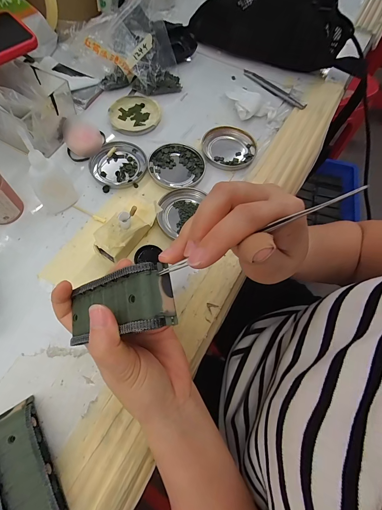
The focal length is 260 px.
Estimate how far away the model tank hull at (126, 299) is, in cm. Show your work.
Opposite edges: (71, 313), (172, 291)
True size ~ 7.6 cm
Apparent size = sqrt((172 - 71)**2 + (313 - 291)**2) = 103 px
Depth = focal length * true size / apparent size = 260 * 7.6 / 103 = 19.2 cm
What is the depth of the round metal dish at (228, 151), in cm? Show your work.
Opposite edges: (201, 148), (256, 148)
True size ~ 8.2 cm
Apparent size = 256 - 201 = 55 px
Depth = focal length * true size / apparent size = 260 * 8.2 / 55 = 38.8 cm
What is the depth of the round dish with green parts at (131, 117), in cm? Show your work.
Opposite edges: (108, 114), (161, 114)
True size ~ 8.4 cm
Apparent size = 161 - 108 = 53 px
Depth = focal length * true size / apparent size = 260 * 8.4 / 53 = 41.2 cm
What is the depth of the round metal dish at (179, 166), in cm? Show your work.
Opposite edges: (147, 166), (205, 166)
True size ~ 8.2 cm
Apparent size = 205 - 147 = 58 px
Depth = focal length * true size / apparent size = 260 * 8.2 / 58 = 36.8 cm
